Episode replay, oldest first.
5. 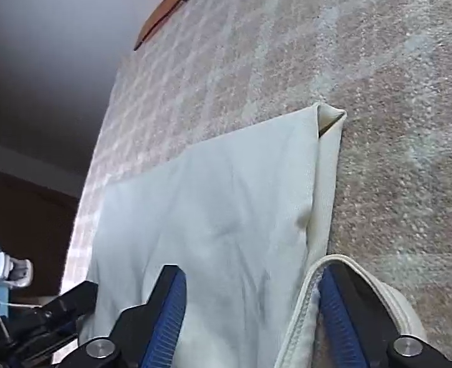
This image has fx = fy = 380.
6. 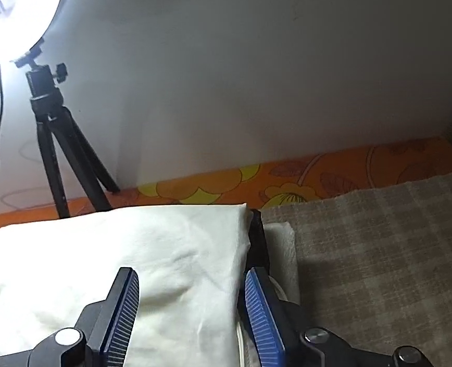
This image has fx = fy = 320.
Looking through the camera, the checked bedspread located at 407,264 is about 26.5 cm away.
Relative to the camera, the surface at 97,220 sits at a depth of 22.9 cm.
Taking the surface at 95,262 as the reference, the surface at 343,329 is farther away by 3.7 cm.
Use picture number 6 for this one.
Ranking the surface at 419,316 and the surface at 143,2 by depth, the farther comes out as the surface at 143,2.
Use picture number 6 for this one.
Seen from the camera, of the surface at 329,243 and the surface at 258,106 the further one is the surface at 258,106.
